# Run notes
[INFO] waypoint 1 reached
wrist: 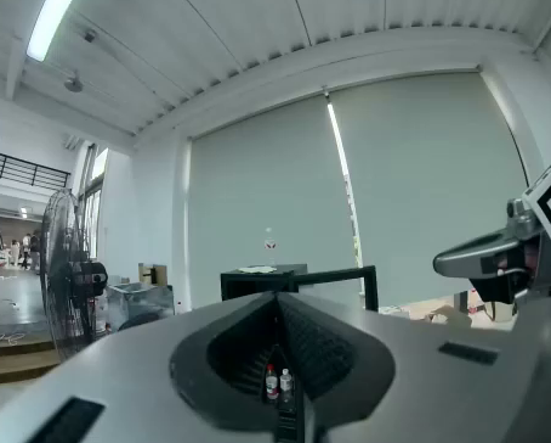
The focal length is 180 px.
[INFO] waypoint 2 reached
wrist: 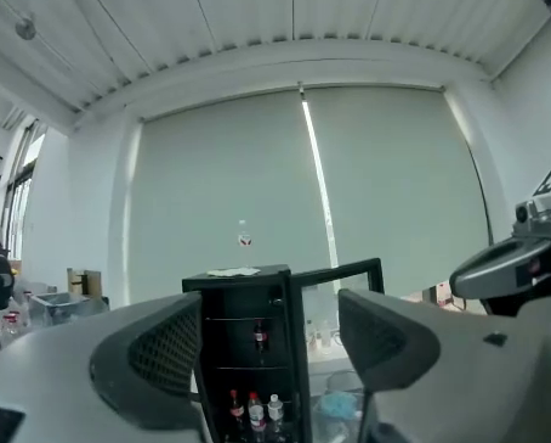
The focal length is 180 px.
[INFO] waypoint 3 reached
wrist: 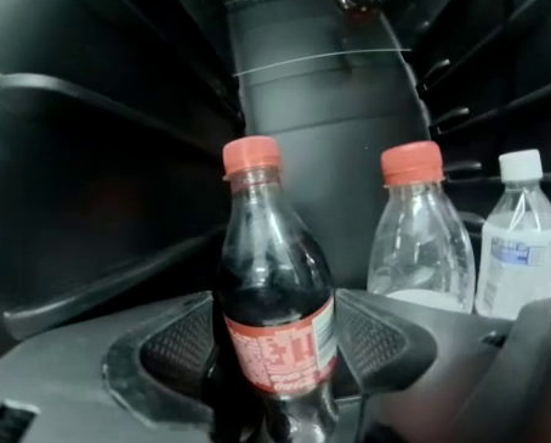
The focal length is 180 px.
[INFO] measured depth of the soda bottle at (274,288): 0.10 m
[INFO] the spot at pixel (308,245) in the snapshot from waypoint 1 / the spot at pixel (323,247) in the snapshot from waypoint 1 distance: 0.13 m
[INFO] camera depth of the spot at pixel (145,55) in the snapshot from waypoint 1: 1.19 m
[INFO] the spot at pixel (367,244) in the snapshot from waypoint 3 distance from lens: 0.26 m
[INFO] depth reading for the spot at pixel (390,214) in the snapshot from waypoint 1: 1.34 m
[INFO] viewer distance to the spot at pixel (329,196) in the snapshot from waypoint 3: 0.26 m
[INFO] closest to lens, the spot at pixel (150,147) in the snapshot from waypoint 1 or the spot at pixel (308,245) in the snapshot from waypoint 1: the spot at pixel (308,245) in the snapshot from waypoint 1
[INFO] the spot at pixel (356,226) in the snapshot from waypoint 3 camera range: 0.26 m
